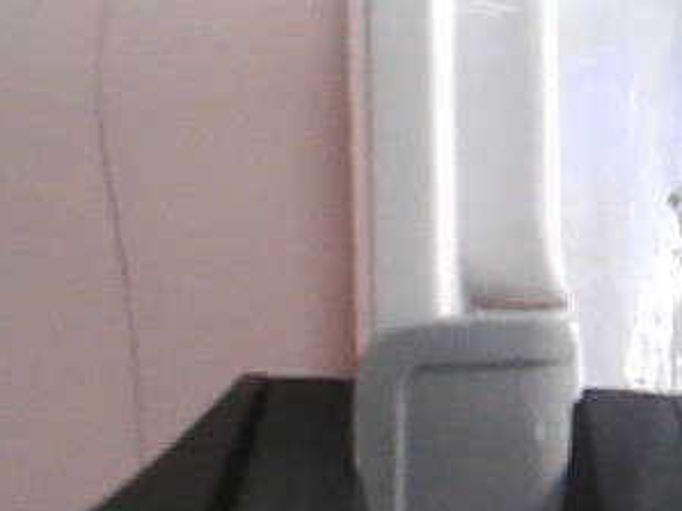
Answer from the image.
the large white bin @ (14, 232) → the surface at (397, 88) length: 0.074 metres
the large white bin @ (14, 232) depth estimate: 0.154 metres
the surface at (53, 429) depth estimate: 0.161 metres
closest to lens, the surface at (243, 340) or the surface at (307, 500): the surface at (307, 500)
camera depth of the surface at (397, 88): 0.098 metres
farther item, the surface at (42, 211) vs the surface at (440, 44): the surface at (42, 211)
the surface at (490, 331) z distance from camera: 0.105 metres
